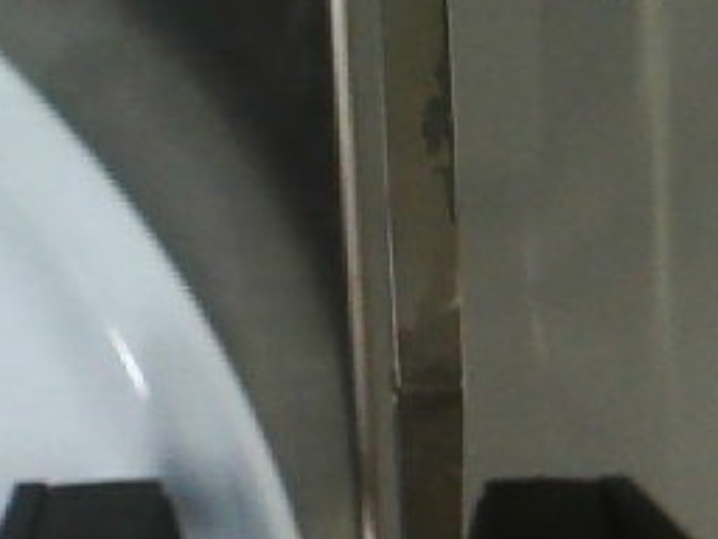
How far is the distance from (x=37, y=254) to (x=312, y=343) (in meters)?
0.026

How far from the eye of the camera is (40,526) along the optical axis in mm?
104

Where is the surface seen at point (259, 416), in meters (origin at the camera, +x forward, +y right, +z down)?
(0.128, -0.009, 0.013)

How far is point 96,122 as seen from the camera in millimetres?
123

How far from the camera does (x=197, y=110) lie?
12.2cm

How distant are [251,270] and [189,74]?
18 millimetres

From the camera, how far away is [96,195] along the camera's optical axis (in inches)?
4.80

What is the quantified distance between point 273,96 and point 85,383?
31 millimetres

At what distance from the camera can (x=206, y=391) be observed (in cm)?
12.2

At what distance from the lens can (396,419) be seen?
132 mm

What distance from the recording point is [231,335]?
127mm

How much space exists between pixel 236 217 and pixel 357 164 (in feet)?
0.039

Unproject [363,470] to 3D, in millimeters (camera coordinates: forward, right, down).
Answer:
(131, 0, 19)

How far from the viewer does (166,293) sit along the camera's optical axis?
0.401 ft

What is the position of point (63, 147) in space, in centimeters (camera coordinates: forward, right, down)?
(12.1, -2.6, -1.1)

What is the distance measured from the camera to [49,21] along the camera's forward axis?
12.2 cm
